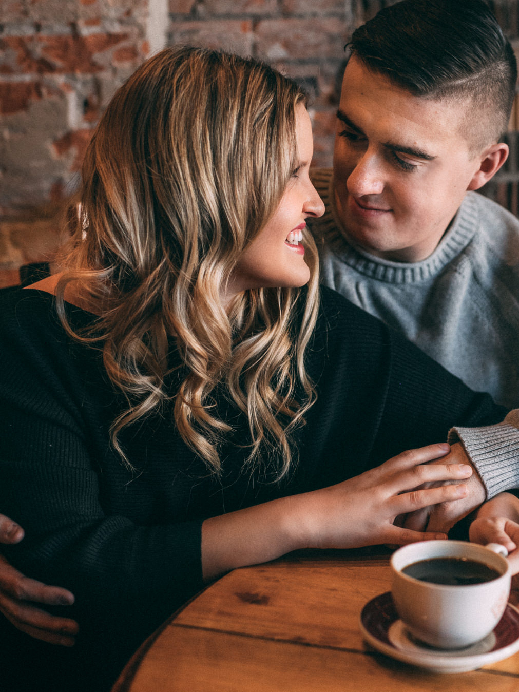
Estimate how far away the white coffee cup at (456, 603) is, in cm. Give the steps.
Edge pixels: (391, 591), (509, 591)
True size ≈ 10.4 cm
Size in the image = 509 - 391 = 118 px
Focal length ≈ 780 px
Depth = focal length · true size / size in the image = 780 · 10.4 / 118 = 68.7 cm
